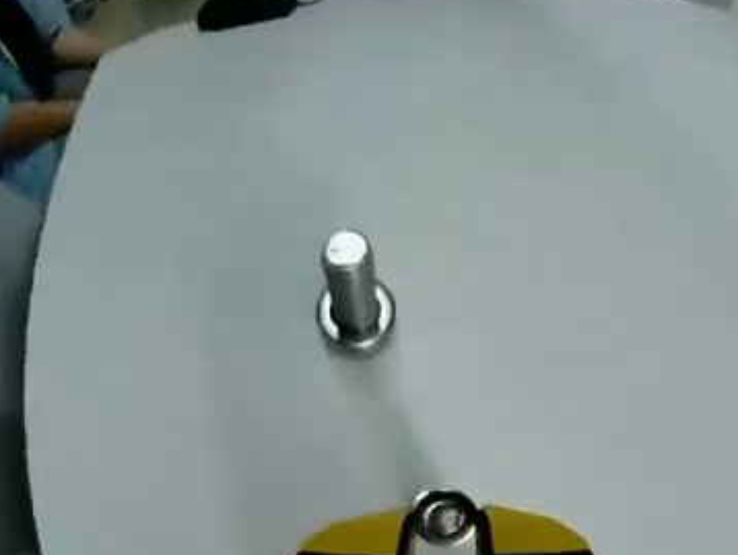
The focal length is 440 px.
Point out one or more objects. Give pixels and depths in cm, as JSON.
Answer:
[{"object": "stud", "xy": [349, 281], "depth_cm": 16.2}, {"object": "small metal washer", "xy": [442, 518], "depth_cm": 11.1}]

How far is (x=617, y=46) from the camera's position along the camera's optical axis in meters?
0.37

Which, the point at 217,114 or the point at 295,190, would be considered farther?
the point at 217,114

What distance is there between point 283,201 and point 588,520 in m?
0.24

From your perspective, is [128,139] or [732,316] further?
[128,139]

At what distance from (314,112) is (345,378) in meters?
0.20

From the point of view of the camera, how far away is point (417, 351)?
0.21 meters

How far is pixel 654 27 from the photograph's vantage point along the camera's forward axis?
16.51 inches

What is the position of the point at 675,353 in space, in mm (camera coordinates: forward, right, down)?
(195, 168, 39)

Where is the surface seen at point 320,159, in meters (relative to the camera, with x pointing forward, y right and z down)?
(0.277, -0.033, -0.077)

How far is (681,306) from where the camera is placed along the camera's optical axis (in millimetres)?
210

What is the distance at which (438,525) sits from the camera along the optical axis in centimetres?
11.0

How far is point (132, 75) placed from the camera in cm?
37.5

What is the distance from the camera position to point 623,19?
42.1cm

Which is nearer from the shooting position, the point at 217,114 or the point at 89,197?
the point at 89,197

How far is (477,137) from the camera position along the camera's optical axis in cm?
28.4

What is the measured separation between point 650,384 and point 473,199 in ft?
0.48

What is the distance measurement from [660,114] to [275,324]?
1.187ft
